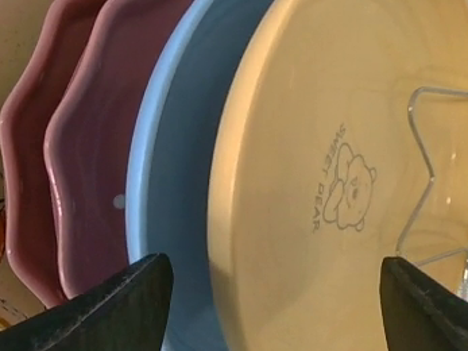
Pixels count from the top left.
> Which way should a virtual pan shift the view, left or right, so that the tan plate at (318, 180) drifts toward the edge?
Left.
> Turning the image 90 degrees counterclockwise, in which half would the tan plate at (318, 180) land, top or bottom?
Top.
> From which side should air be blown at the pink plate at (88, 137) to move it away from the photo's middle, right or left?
Right.
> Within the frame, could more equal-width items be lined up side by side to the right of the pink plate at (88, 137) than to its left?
Yes.
